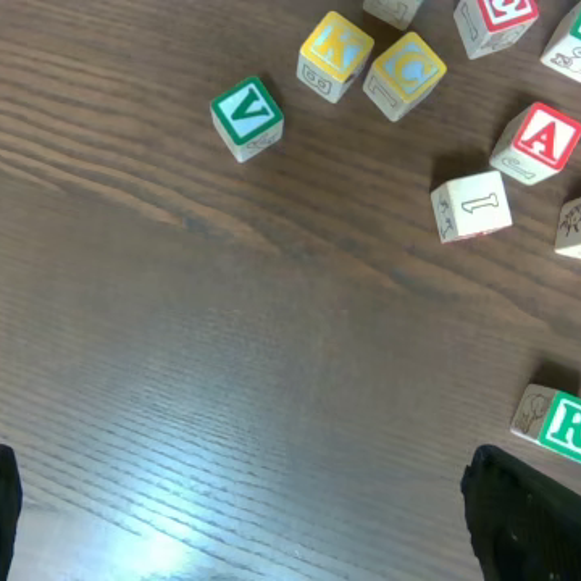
Wrist-cam up/down from the gripper axis toward the block at [539, 141] ... up
the block at [539, 141] offset left or right of the gripper ... 16.0 cm right
gripper approach distance the block at [539, 141] ... 21.2 cm
